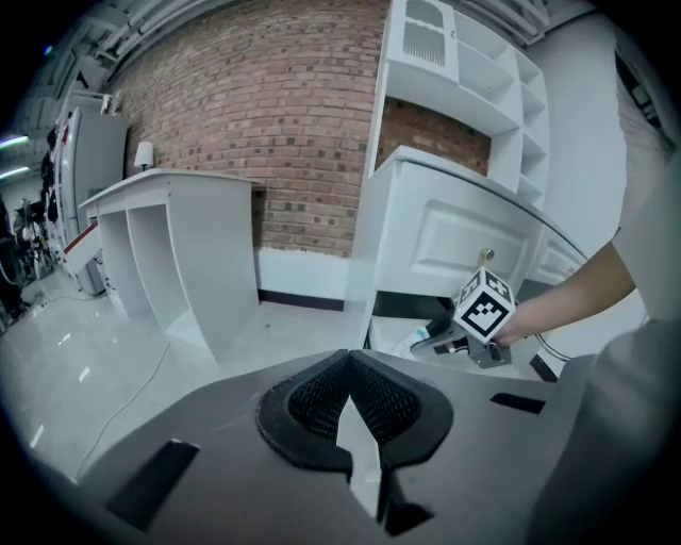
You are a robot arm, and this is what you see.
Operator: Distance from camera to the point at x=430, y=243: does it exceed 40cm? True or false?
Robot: false
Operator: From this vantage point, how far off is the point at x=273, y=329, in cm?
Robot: 84.0cm
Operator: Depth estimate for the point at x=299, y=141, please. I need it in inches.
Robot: 28.1in
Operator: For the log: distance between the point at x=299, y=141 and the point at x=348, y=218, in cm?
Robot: 51.3cm
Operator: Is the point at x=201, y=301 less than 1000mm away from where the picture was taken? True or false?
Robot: true
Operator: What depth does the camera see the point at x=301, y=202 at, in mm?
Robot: 851mm
